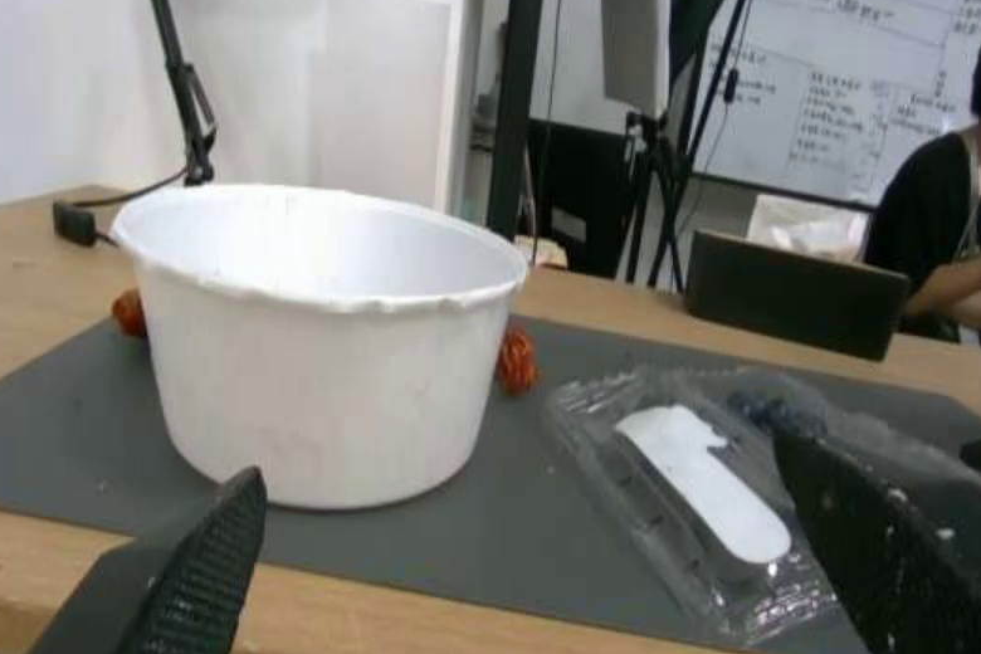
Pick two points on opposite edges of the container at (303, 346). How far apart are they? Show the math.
Real size ≈ 17.7 cm
Endpoints: (146, 316), (491, 382)
Size in the image = √((491 − 146)² + (382 − 316)²) = 351 px
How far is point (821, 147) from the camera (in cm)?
245.9
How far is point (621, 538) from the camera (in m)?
0.329
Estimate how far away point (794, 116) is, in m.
2.424
